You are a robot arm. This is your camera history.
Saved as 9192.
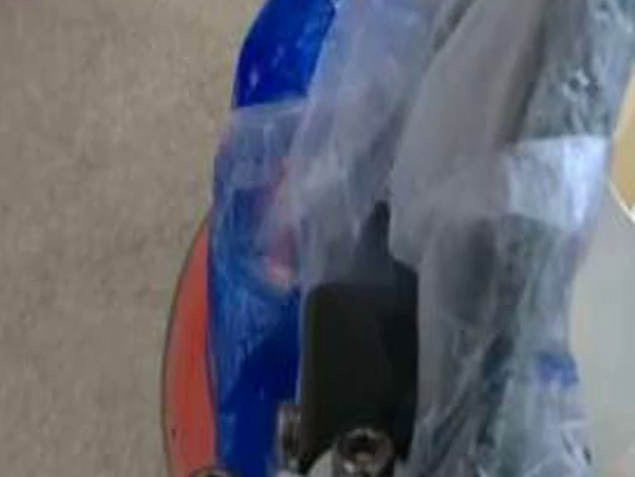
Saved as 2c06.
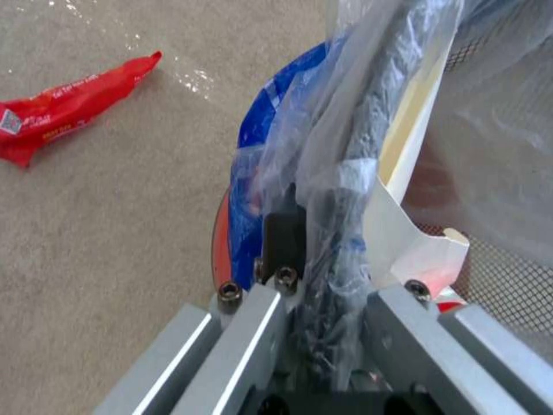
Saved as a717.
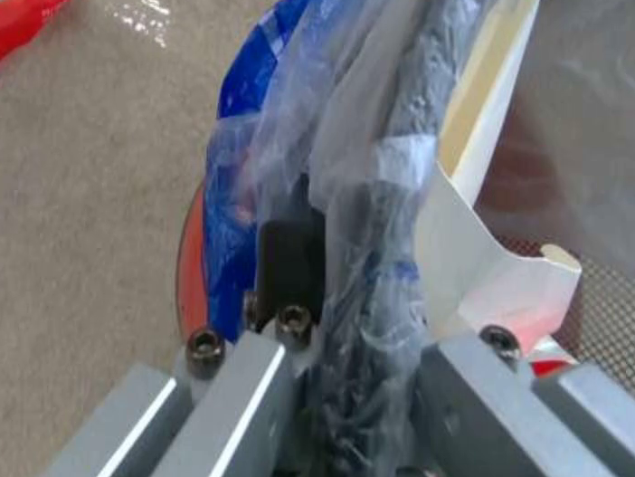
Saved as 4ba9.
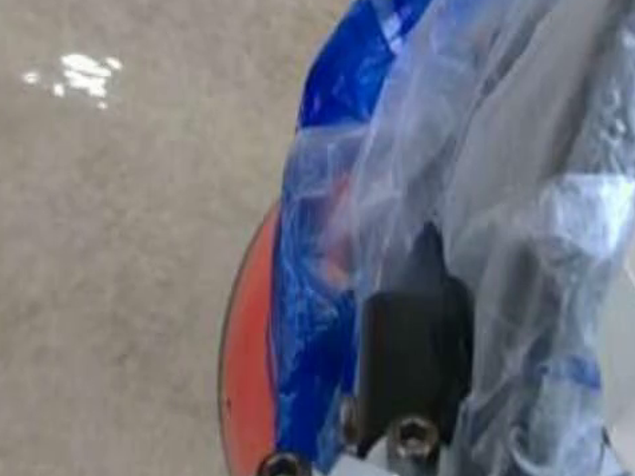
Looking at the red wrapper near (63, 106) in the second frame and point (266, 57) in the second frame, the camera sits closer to the red wrapper near (63, 106) in the second frame.
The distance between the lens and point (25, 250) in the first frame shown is 40.4 cm.
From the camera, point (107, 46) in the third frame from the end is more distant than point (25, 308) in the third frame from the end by 11.2 cm.
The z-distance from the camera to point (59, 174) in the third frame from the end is 35.9 cm.
